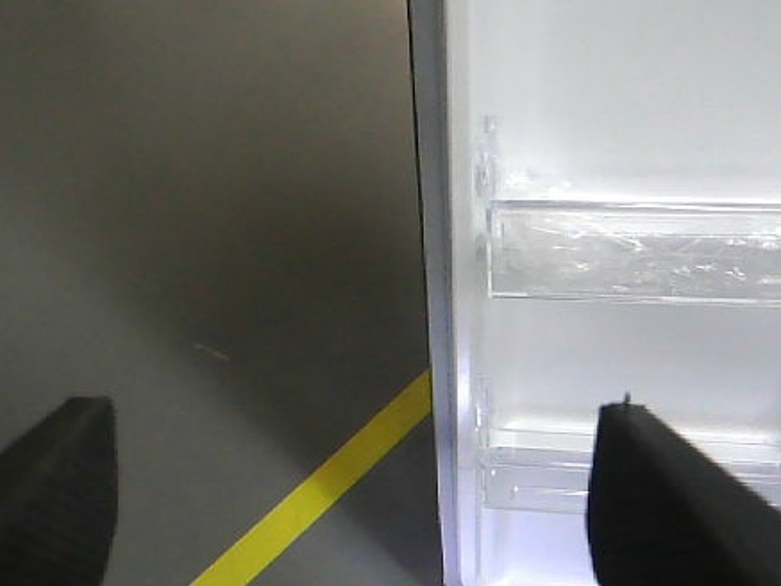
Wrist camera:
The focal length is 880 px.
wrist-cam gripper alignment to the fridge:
right 17.7 cm and up 0.0 cm
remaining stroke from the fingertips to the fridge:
39.6 cm
